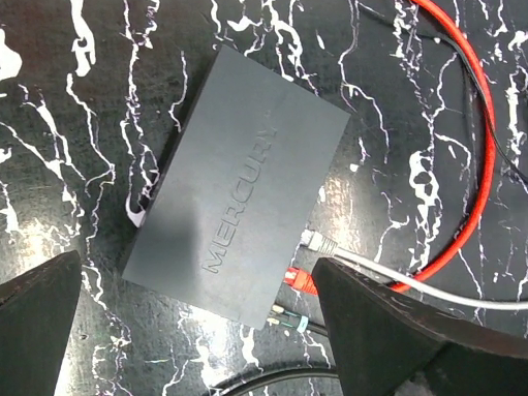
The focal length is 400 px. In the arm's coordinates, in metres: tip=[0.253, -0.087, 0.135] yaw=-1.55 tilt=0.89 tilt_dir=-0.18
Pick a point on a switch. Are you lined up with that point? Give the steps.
Switch: at (236, 183)
Spot straight below the gripper: (163, 244)
Error right in the image ≈ 0.046 m
Error up in the image ≈ 0.039 m
Image right, in the arm's axes = (cos(yaw), sin(yaw)) = (cos(-1.55), sin(-1.55)) = (0.021, -1.000)
Image up, in the arm's axes = (-sin(yaw), cos(yaw)) = (1.000, 0.021)
Move = error right × image right + error up × image up = 0.046 × (0.021, -1.000) + 0.039 × (1.000, 0.021) = (0.040, -0.045) m
Goal = tip + move = (0.253, -0.087) + (0.040, -0.045) = (0.293, -0.132) m
Distance to move = √(0.040² + (-0.045)²) = 0.060 m
Lined up (within 0.02 m)? 0.060 ≥ 0.02, so no
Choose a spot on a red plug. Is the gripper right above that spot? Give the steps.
Red plug: at (300, 281)
Spot straight below the gripper: (163, 244)
Error right in the image ≈ 0.095 m
Error up in the image ≈ -0.027 m
Image right, in the arm's axes = (cos(yaw), sin(yaw)) = (cos(-1.55), sin(-1.55)) = (0.021, -1.000)
Image up, in the arm's axes = (-sin(yaw), cos(yaw)) = (1.000, 0.021)
Move = error right × image right + error up × image up = 0.095 × (0.021, -1.000) + (-0.027) × (1.000, 0.021) = (-0.025, -0.096) m
Goal = tip + move = (0.253, -0.087) + (-0.025, -0.096) = (0.228, -0.183) m
Distance to move = √((-0.025)² + (-0.096)²) = 0.099 m
Lined up (within 0.02 m)? 0.099 ≥ 0.02, so no
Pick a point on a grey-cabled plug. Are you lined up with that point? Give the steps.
Grey-cabled plug: at (318, 242)
Spot straight below the gripper: (163, 244)
Error right in the image ≈ 0.109 m
Error up in the image ≈ 0.001 m
Image right, in the arm's axes = (cos(yaw), sin(yaw)) = (cos(-1.55), sin(-1.55)) = (0.021, -1.000)
Image up, in the arm's axes = (-sin(yaw), cos(yaw)) = (1.000, 0.021)
Move = error right × image right + error up × image up = 0.109 × (0.021, -1.000) + 0.001 × (1.000, 0.021) = (0.003, -0.109) m
Goal = tip + move = (0.253, -0.087) + (0.003, -0.109) = (0.256, -0.196) m
Distance to move = √(0.003² + (-0.109)²) = 0.109 m
Lined up (within 0.02 m)? 0.109 ≥ 0.02, so no
